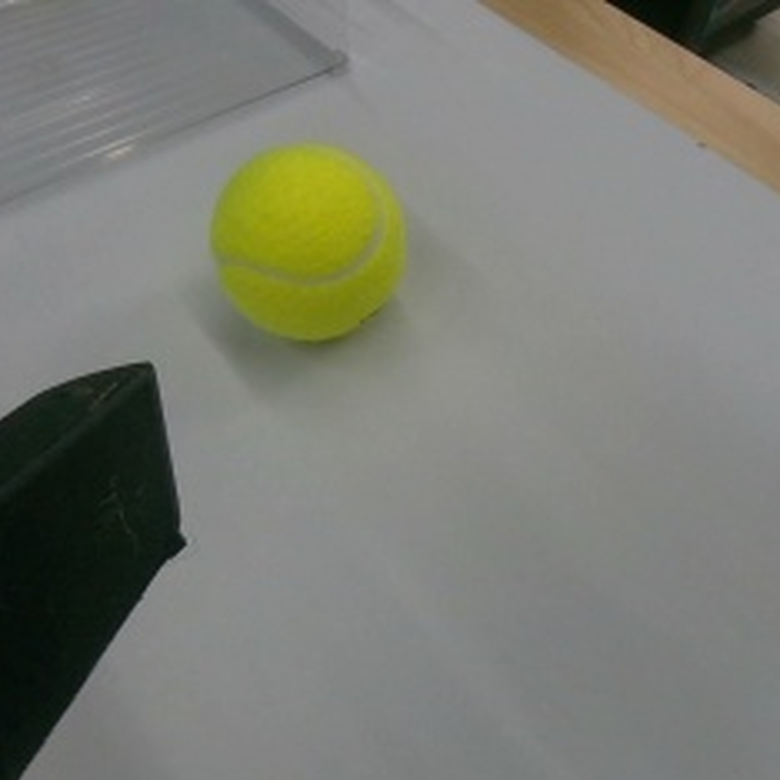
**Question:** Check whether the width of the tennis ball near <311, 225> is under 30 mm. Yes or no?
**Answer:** no

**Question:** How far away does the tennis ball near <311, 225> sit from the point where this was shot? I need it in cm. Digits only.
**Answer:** 22.7

